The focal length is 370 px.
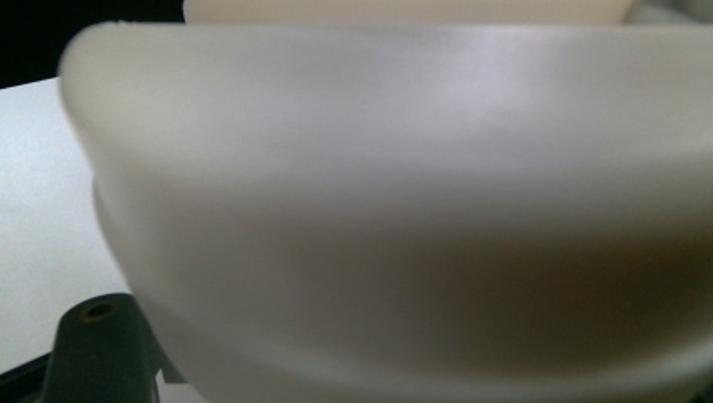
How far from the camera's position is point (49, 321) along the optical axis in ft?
0.46

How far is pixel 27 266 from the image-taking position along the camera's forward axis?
0.16m

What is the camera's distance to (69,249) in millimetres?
171

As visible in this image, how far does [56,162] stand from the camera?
22.9 centimetres

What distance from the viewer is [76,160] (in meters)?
0.23

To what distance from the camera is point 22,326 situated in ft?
0.46

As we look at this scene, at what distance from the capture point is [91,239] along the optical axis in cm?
17.6

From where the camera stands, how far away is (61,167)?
8.84 inches
